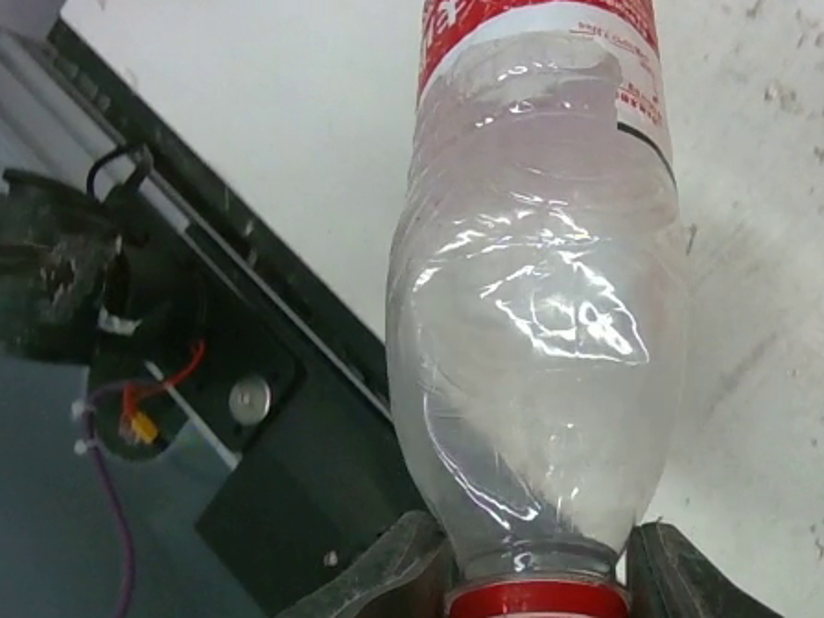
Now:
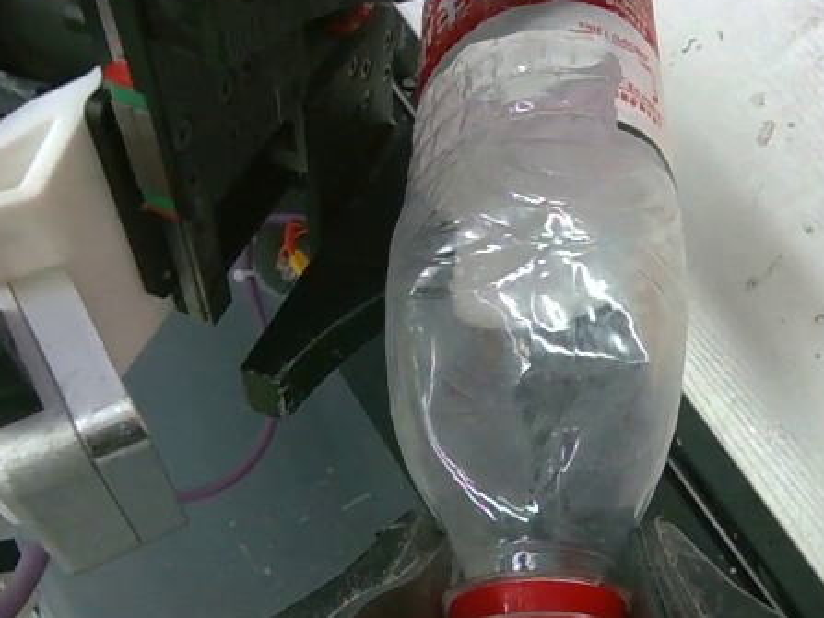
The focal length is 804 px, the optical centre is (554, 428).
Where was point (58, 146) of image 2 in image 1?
moved
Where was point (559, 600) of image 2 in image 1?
moved
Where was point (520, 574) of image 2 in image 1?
moved
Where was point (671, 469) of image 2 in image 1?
hidden
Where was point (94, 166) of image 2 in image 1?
moved
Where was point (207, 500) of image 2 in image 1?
out of view
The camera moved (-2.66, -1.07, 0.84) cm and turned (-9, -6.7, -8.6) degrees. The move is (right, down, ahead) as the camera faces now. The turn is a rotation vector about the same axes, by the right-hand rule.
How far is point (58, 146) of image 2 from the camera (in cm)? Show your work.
Same point in image 1: it moved, so can't triangulate
Depth ≈ 13.6 cm
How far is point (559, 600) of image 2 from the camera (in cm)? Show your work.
Same point in image 1: it moved, so can't triangulate
Depth ≈ 11.9 cm
